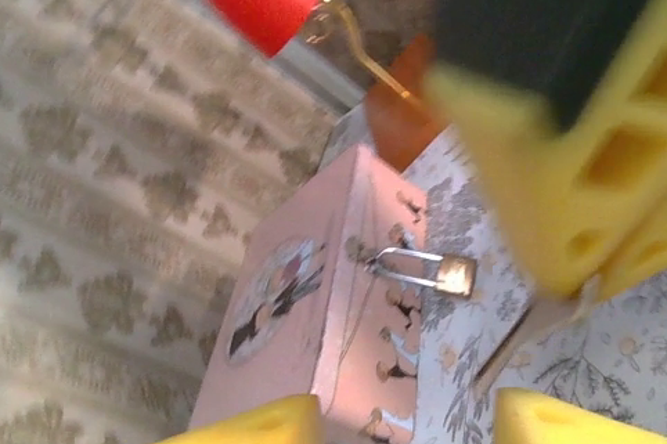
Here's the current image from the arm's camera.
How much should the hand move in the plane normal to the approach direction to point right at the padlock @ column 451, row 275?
Right: 3.6 centimetres, then down: 13.0 centimetres.
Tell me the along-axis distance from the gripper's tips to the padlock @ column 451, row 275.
25.9 centimetres.
